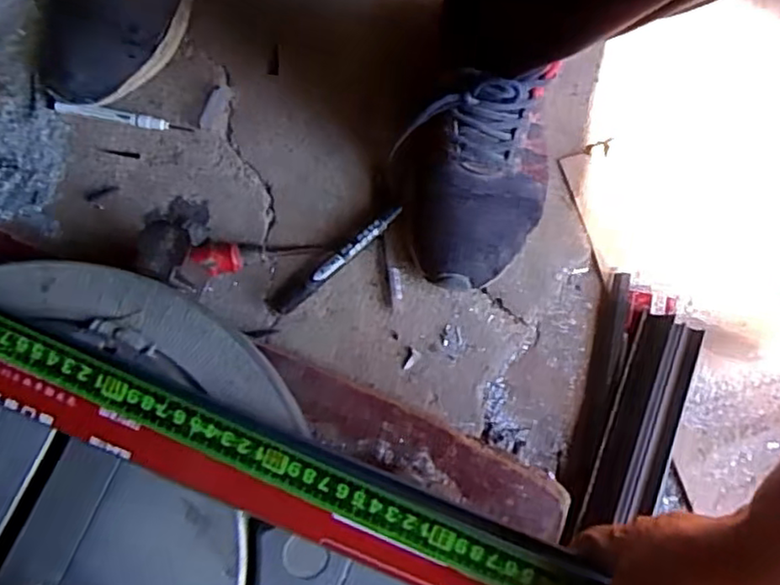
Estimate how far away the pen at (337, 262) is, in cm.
52.1
